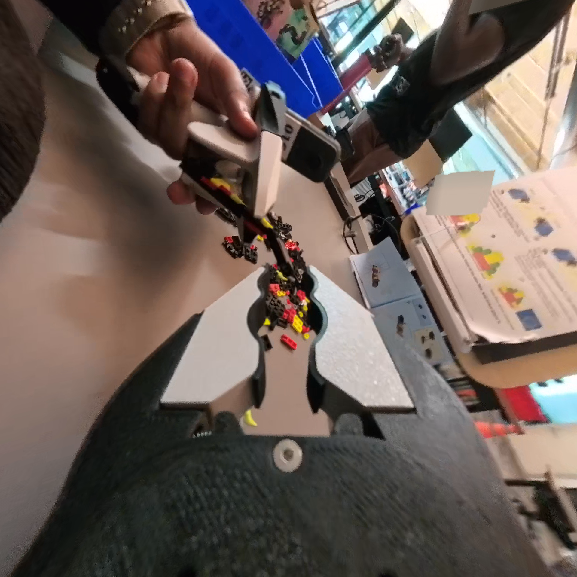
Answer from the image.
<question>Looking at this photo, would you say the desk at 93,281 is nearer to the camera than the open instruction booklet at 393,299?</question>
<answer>Yes.</answer>
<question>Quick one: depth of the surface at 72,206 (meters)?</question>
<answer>0.169 m.</answer>
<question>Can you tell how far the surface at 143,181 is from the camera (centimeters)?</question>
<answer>22.2 cm.</answer>
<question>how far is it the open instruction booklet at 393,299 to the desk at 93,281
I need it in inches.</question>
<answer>18.9 in.</answer>
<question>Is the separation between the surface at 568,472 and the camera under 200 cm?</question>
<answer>No.</answer>
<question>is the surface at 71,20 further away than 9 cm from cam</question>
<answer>Yes.</answer>
